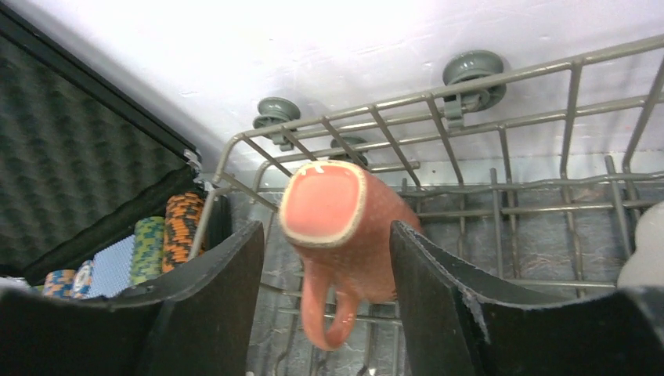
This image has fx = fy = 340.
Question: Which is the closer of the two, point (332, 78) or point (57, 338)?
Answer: point (57, 338)

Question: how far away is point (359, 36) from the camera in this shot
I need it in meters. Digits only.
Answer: 0.177

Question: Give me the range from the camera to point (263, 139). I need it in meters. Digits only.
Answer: 0.300

